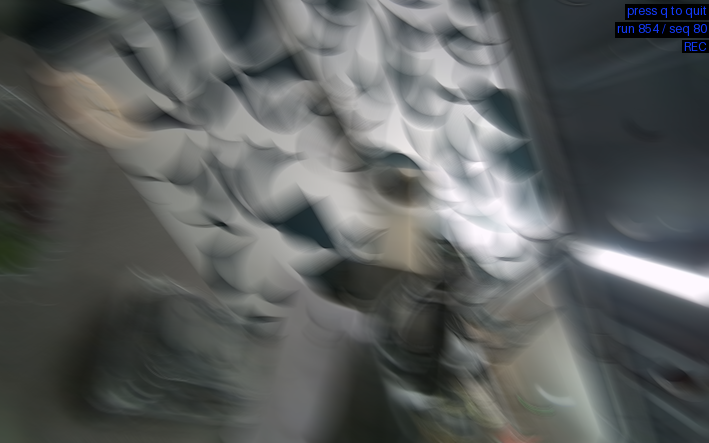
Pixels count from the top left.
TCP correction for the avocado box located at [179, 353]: 21.6cm left, 18.4cm down.
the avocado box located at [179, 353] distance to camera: 29.4cm.
